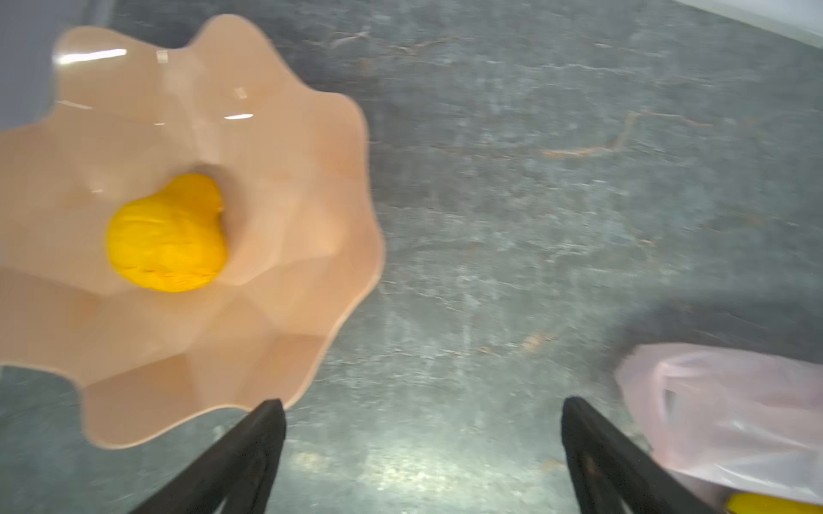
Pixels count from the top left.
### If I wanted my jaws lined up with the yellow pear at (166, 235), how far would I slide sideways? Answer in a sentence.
The left-right offset of the yellow pear at (166, 235) with respect to the end effector is 16.1 cm to the left.

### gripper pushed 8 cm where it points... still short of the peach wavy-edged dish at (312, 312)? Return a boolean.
True

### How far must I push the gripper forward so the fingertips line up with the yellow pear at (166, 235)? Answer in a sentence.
The axial distance from the jaws to the yellow pear at (166, 235) is 11.0 cm.

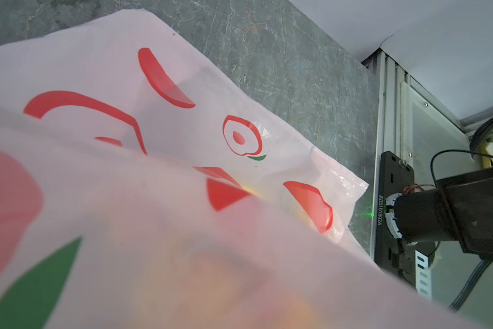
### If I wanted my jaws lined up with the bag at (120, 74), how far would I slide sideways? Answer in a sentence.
The left-right offset of the bag at (120, 74) with respect to the end effector is 10.5 cm to the left.

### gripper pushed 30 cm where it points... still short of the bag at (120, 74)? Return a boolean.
False

